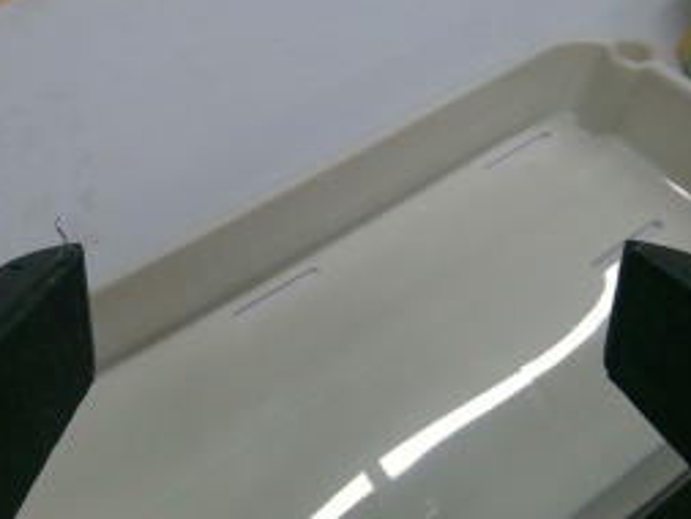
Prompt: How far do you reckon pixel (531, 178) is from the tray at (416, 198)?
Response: 4.6 cm.

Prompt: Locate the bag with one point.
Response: I don't see the bag anywhere in the frame.

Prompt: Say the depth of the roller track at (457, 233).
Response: I can't see the roller track here.

